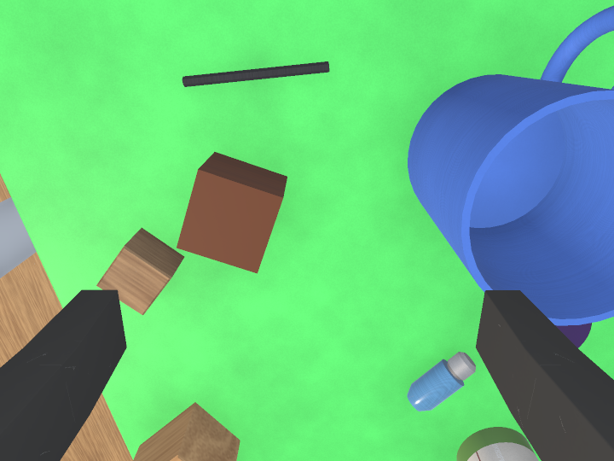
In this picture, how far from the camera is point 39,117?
0.280m
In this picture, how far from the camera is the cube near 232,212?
0.252m
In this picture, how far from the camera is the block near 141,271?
0.278m
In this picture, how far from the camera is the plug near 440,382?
0.317m
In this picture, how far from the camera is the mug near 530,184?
0.287m
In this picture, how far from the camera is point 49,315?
1.221m
